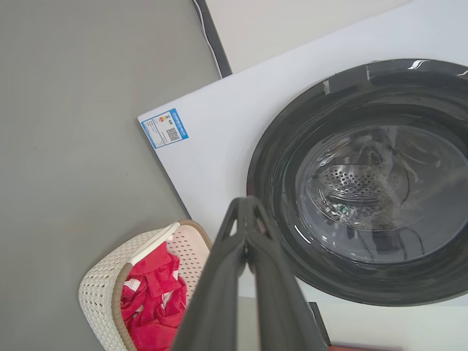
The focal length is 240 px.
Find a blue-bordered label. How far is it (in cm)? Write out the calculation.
Location: (164, 128)
Edge pixels: (158, 115), (170, 143)
Apparent size = √((170 - 158)² + (143 - 115)²) = 30 px
Actual size ≈ 6.5 cm
Distance from the camera = focal length · actual size / apparent size = 240 · 6.5 / 30 = 52.0 cm
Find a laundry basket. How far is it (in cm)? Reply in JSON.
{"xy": [189, 245], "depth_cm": 51.7}
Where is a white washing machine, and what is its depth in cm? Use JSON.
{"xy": [382, 132], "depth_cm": 41.3}
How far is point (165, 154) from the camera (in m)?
0.555
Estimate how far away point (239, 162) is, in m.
0.507
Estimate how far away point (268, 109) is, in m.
0.441
